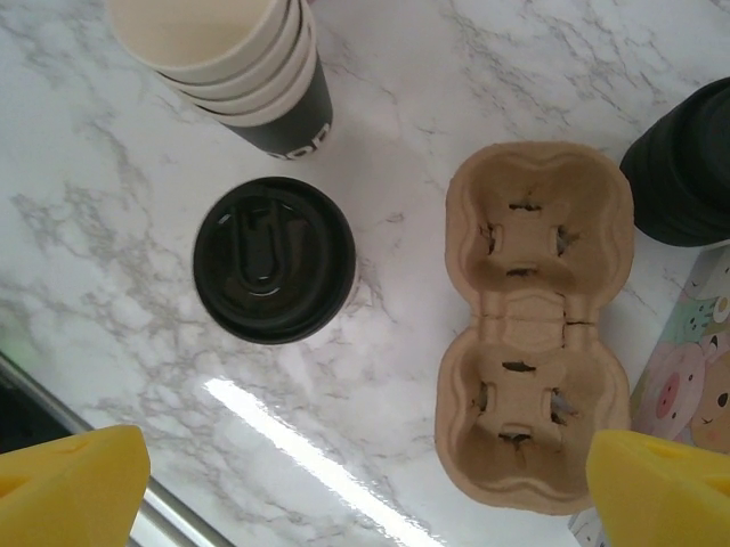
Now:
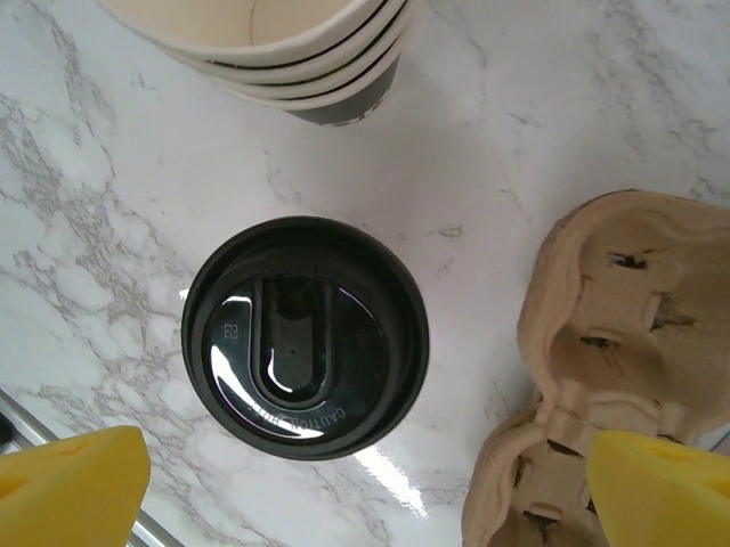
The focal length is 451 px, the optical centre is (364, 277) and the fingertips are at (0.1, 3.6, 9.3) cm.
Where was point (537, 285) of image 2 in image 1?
[447, 223]
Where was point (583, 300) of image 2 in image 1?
[498, 241]
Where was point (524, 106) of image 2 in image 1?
[429, 123]
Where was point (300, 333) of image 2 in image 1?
[262, 237]
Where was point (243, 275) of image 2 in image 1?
[223, 207]
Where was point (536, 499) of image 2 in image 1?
[506, 419]
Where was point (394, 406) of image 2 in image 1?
[331, 284]
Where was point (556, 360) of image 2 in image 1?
[473, 276]
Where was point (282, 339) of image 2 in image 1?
[251, 245]
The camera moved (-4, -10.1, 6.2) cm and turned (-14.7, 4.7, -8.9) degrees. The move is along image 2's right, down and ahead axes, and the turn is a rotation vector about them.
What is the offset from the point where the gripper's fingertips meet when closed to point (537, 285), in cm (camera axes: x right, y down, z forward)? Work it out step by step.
Match in image 1: (447, 223)
Lens distortion: small
Without the rotation = (447, 223) rotated by (14.7, -4.7, 8.9) degrees = (430, 113)
Shift in y = 113 - 285 = -172 px
Pixels from centre = 113 - 277 = -164 px
Depth = (focal length * move down - pixels from centre * move ahead) / shift = (451 * (-10.1) - (-164) * 6.2) / (-172) = (-4555.1 - (-1016.8)) / (-172) = -3538.3 / (-172) = 20.6 cm
Right of the camera = (x - centre x) * depth / focal length = (537 - 364) * 20.6 / 451 = 7.9 cm
Down from the camera = (y - centre y) * depth / focal length = (285 - 277) * 20.6 / 451 = 0.4 cm
From the fingertips = (right, down, depth) - fingertips = (7.9, 0.4, 20.6) - (0.1, 3.6, 9.3) = (7.8, -3.2, 11.3) cm
Would closing now pinch that exact spot? no
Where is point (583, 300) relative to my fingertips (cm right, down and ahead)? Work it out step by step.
Match in image 1: (498, 241)
Lens distortion: small
Without the rotation = (498, 241) rotated by (14.7, -4.7, 8.9) degrees = (477, 141)
Shift in y = 141 - 300 = -159 px
Pixels from centre = 141 - 277 = -136 px
Depth = (focal length * move down - pixels from centre * move ahead) / shift = (451 * (-10.1) - (-136) * 6.2) / (-159) = (-4555.1 - (-843.2)) / (-159) = -3711.9 / (-159) = 23.3 cm
Right of the camera = (x - centre x) * depth / focal length = (583 - 364) * 23.3 / 451 = 11.3 cm
Down from the camera = (y - centre y) * depth / focal length = (300 - 277) * 23.3 / 451 = 1.2 cm
From the fingertips = (right, down, depth) - fingertips = (11.3, 1.2, 23.3) - (0.1, 3.6, 9.3) = (11.2, -2.4, 14.0) cm
Would closing now pinch that exact spot? no
